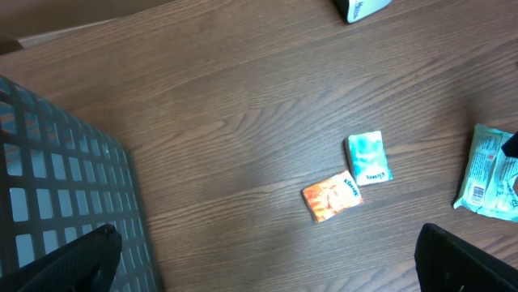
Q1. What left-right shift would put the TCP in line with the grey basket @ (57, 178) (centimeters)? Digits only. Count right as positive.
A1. -18.7

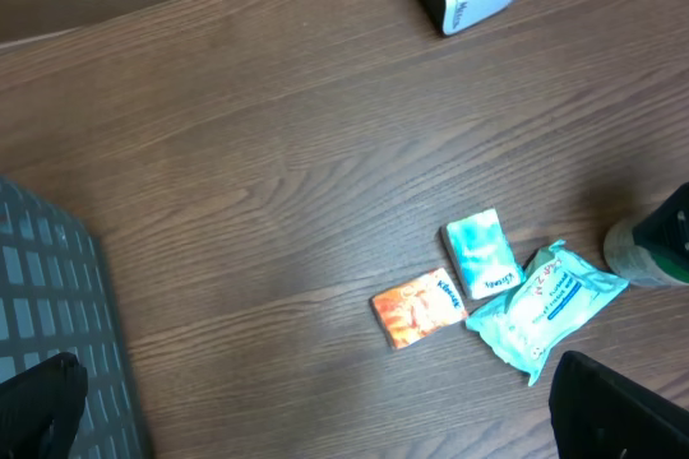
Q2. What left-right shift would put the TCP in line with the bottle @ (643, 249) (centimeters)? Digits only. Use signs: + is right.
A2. 27.8

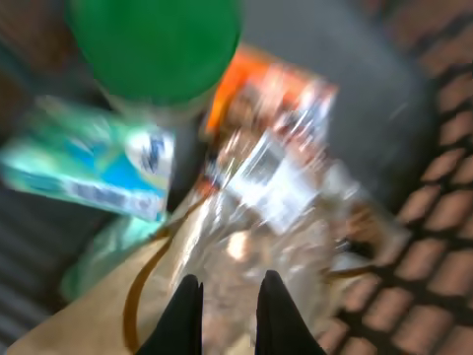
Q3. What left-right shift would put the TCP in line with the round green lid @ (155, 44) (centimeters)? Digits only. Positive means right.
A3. -2.6

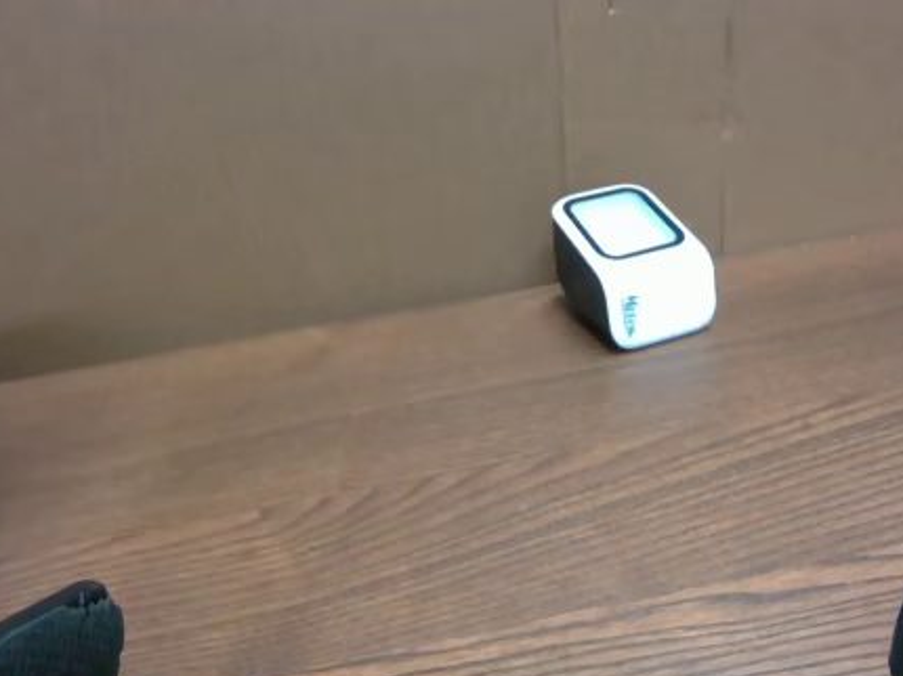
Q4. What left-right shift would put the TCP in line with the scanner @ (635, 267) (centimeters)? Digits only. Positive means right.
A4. 10.8

